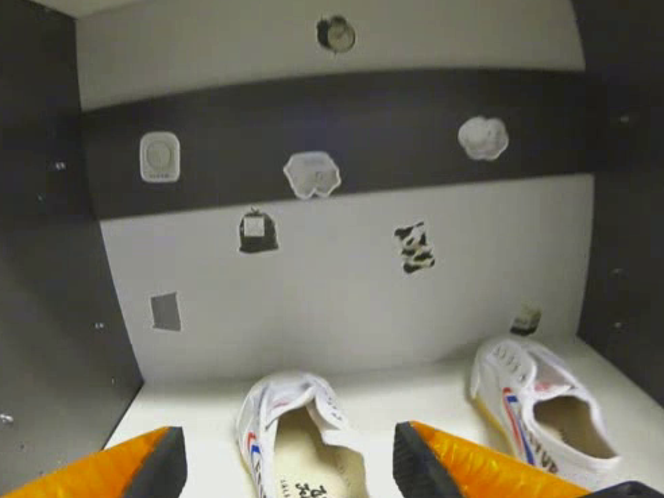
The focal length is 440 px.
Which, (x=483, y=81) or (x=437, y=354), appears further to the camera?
(x=437, y=354)

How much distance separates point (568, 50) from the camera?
335 millimetres

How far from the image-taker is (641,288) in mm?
313

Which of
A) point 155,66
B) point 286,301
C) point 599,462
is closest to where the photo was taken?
point 599,462

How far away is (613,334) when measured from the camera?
0.356 meters

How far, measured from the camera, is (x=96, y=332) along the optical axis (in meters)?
0.326

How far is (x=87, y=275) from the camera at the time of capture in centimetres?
32.1

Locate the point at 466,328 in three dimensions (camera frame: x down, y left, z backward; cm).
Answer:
(9.1, -13.6, -41.3)

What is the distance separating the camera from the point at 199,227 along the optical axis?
0.354m

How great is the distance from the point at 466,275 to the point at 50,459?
38.8 cm

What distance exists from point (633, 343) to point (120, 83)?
0.528 m

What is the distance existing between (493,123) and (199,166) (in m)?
0.259

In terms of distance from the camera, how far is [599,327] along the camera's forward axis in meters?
0.380

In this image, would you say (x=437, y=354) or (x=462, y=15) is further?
(x=437, y=354)

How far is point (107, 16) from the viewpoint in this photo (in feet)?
0.942

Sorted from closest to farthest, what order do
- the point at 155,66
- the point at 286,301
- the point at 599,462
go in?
the point at 599,462 < the point at 155,66 < the point at 286,301

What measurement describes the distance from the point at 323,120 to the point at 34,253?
0.251 meters

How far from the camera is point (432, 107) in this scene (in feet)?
1.121

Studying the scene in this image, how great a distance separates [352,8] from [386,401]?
393 mm

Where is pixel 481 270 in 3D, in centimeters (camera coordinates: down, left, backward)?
(2.4, -14.2, -39.4)

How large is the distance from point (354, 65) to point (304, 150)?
0.092 m

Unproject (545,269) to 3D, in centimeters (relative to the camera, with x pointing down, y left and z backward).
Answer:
(2.5, -21.8, -40.1)

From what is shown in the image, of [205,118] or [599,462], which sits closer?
[599,462]
